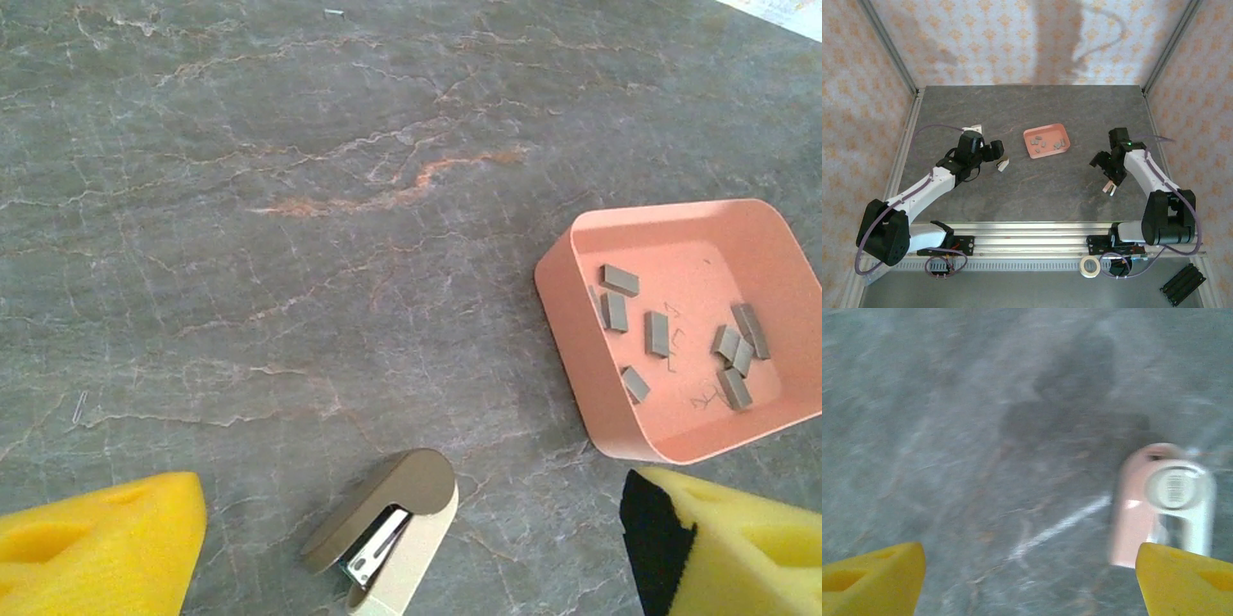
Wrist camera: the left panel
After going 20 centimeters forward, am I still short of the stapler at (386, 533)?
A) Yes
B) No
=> B)
